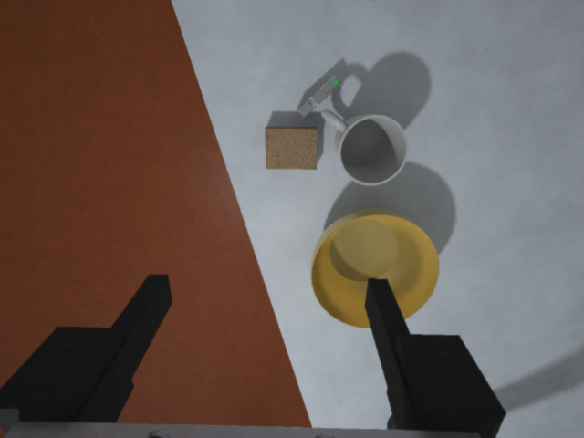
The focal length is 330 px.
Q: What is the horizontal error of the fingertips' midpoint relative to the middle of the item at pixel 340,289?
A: roughly 0.16 metres
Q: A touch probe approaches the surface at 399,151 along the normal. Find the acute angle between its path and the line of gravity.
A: roughly 89 degrees
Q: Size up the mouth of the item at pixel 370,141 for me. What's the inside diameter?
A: roughly 0.07 metres
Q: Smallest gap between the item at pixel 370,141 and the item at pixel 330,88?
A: roughly 0.01 metres
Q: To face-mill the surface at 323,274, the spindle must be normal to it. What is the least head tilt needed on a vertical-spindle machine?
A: roughly 54 degrees
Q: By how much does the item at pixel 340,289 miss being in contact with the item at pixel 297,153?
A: roughly 0.06 metres
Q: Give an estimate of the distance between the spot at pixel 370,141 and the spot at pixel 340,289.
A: roughly 0.20 metres
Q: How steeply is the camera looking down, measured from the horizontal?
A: roughly 71 degrees
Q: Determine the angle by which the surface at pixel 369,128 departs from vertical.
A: roughly 90 degrees
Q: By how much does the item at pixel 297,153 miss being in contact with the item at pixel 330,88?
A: roughly 0.01 metres
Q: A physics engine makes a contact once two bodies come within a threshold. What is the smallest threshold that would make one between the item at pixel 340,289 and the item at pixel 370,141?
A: roughly 0.04 metres
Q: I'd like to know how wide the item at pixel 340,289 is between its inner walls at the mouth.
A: roughly 0.15 metres
